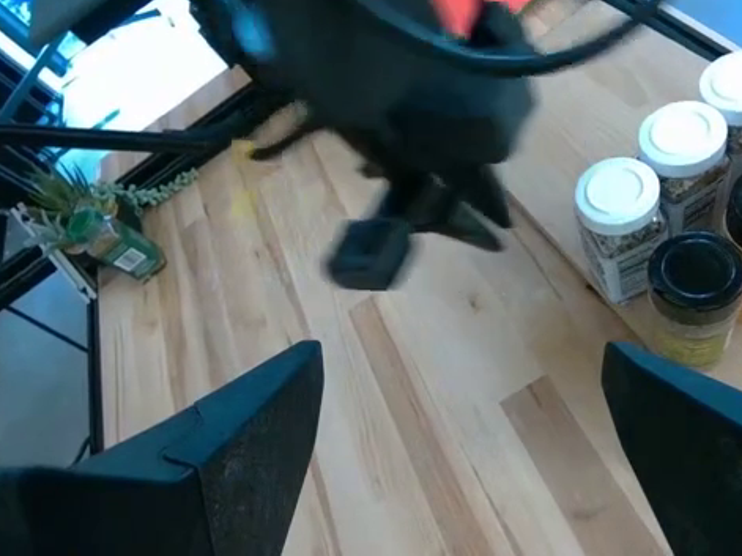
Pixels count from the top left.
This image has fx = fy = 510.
Advancing 8 centimetres: do the gripper fingertips stop short of the small jar at (623, 232)? Return a boolean.
True
From the camera's perspective, does the hand sit right or left of the white-lidded jar at (682, 133)?
left
Which way, up or down in the image, would the small jar at (623, 232) have to slide to end up at the white-lidded jar at (682, 133)?
up
On which side of the small jar at (623, 232) does the gripper appear in the picture, right or left?
left
